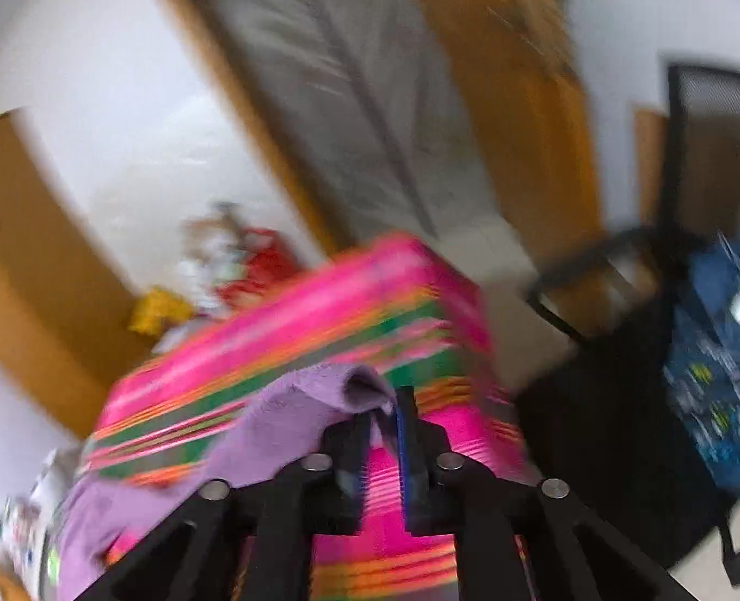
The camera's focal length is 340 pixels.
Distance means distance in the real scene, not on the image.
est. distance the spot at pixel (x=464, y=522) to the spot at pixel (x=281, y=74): 60.8 inches
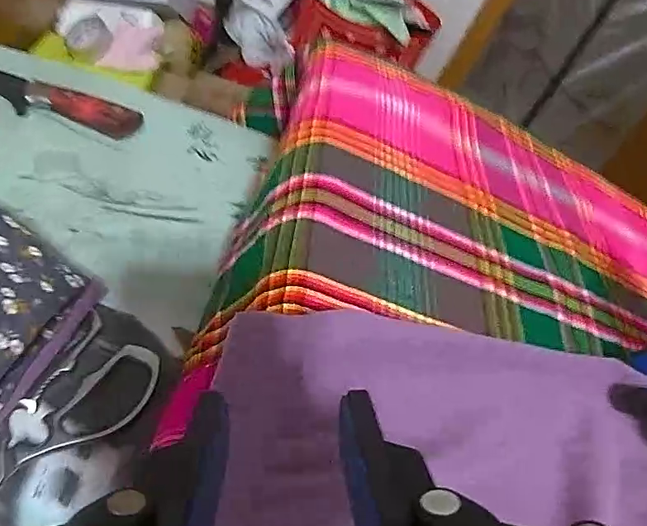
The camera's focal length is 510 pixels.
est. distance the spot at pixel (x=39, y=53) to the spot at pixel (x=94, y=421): 35.6 inches
